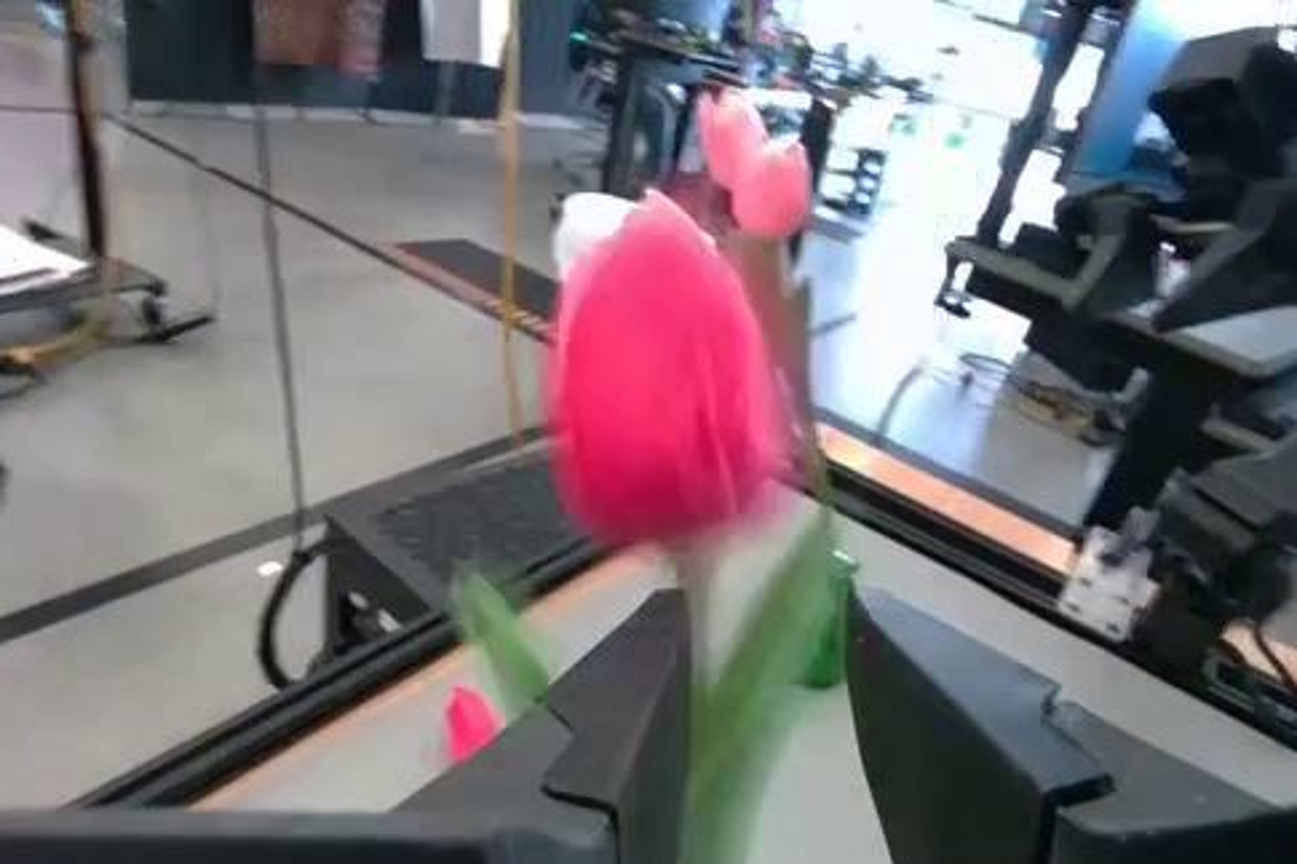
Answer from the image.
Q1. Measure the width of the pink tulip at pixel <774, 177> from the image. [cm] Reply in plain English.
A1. 3.6 cm wide.

